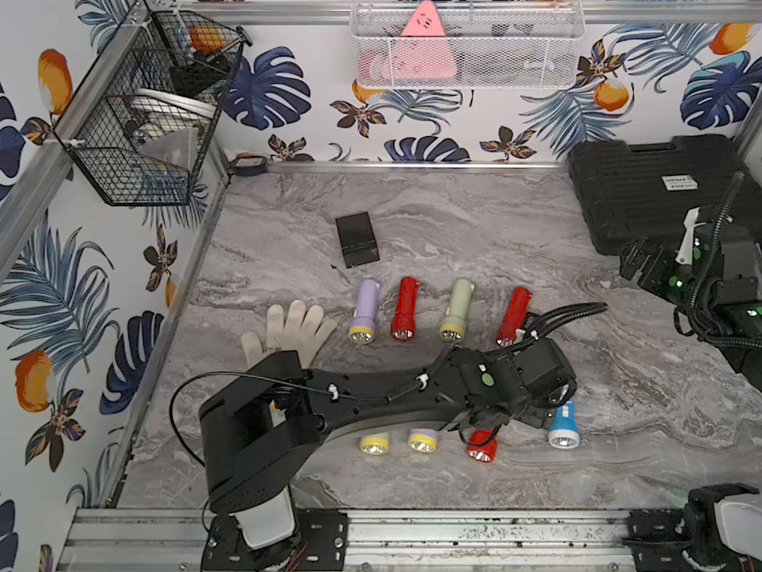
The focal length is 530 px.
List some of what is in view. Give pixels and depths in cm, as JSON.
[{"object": "aluminium base rail", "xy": [425, 546], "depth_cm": 77.3}, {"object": "black tape roll", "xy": [244, 164], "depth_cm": 123.2}, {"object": "small black box", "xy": [355, 232], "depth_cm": 107.4}]
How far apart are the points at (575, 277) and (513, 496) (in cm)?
42.8
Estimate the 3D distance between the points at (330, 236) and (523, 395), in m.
0.633
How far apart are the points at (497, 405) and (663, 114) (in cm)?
85.5
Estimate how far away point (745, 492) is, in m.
0.666
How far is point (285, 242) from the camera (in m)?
1.116
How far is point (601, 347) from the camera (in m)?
0.959
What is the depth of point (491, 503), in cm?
80.0
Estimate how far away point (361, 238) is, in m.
1.059
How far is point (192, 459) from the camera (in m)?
0.840
